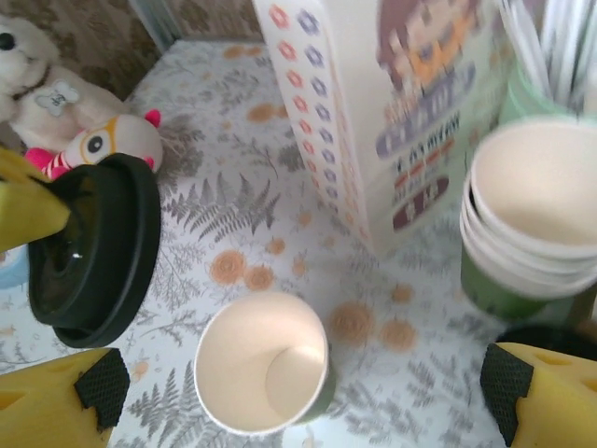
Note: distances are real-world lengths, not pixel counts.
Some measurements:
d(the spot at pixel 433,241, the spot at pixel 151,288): 12.0 inches
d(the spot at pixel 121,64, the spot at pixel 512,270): 29.0 inches
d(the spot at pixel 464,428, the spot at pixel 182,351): 10.1 inches
